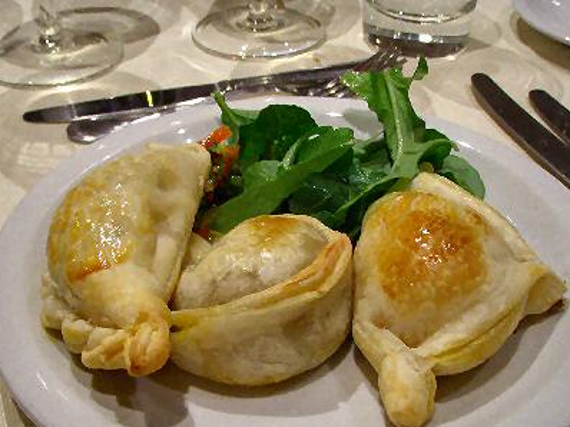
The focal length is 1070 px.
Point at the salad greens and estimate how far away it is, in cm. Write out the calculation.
Location: (330, 156)
Endpoints: (218, 176), (450, 139)
Apparent size = sqrt((450 - 218)^2 + (176 - 139)^2) = 235 px
Real size ≈ 9.5 cm
Distance from the camera = focal length * real size / apparent size = 1070 * 9.5 / 235 = 43.3 cm
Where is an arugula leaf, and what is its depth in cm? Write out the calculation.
Location: (284, 176)
Endpoints: (211, 228), (350, 129)
Apparent size = sqrt((350 - 211)^2 + (228 - 129)^2) = 171 px
Real size ≈ 6.6 cm
Distance from the camera = focal length * real size / apparent size = 1070 * 6.6 / 171 = 41.3 cm
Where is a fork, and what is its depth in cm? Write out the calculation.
Location: (310, 88)
Endpoints: (69, 133), (404, 59)
Apparent size = sqrt((404 - 69)^2 + (133 - 59)^2) = 343 px
Real size ≈ 16.5 cm
Distance from the camera = focal length * real size / apparent size = 1070 * 16.5 / 343 = 51.5 cm
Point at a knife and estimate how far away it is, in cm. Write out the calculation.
Location: (175, 96)
Endpoints: (23, 116), (358, 62)
Apparent size = sqrt((358 - 23)^2 + (116 - 62)^2) = 339 px
Real size ≈ 16.7 cm
Distance from the camera = focal length * real size / apparent size = 1070 * 16.7 / 339 = 52.7 cm
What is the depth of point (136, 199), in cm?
38.5
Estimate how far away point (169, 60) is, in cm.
59.3
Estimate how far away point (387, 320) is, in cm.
37.3
